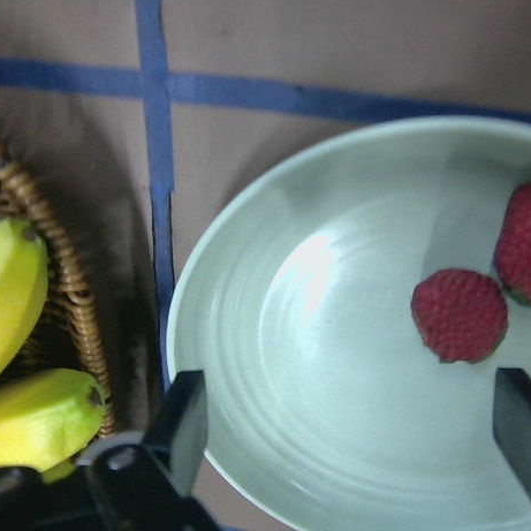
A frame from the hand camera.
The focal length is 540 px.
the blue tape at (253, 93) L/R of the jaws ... left
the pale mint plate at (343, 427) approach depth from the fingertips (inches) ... 2.5
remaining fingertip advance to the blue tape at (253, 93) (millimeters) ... 37
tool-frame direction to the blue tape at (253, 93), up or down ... up
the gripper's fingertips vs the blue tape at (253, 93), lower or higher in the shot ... lower
